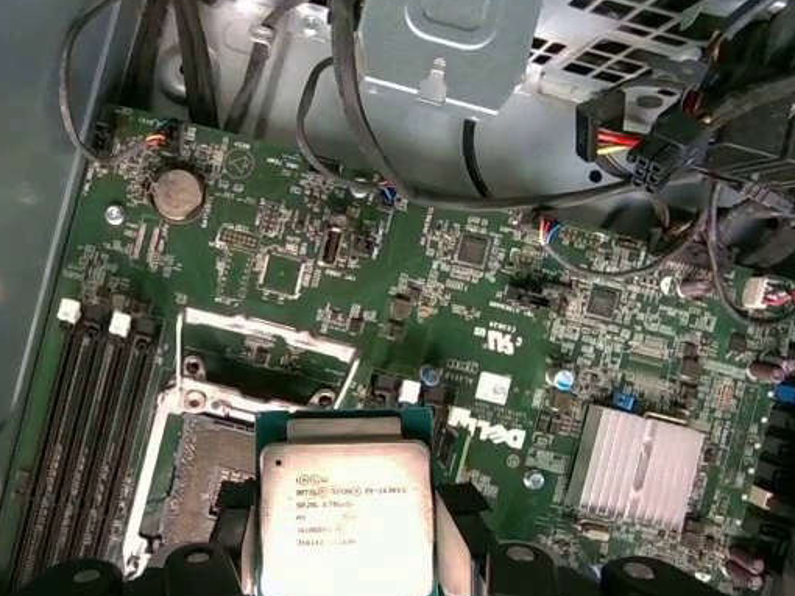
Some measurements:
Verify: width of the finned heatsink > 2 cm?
yes
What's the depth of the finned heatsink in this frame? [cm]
Estimated at 24.6 cm.
